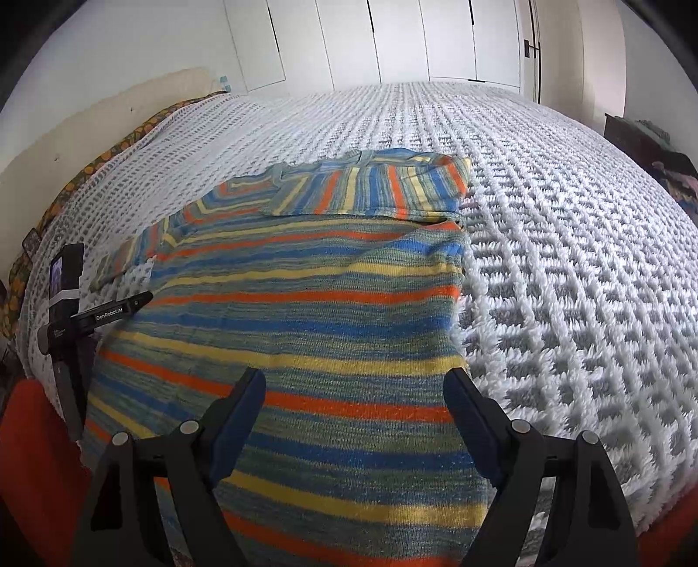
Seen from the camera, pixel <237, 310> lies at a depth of 19.2 cm.
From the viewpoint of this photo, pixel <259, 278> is 21.5 cm away.
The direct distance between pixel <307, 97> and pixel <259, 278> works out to 137.3 cm.
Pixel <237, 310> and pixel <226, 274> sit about 5.6 cm from each other.
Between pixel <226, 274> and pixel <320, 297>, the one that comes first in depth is pixel <320, 297>.
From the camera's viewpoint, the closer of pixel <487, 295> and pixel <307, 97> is pixel <487, 295>.
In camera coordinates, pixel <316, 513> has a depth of 9.0 cm.
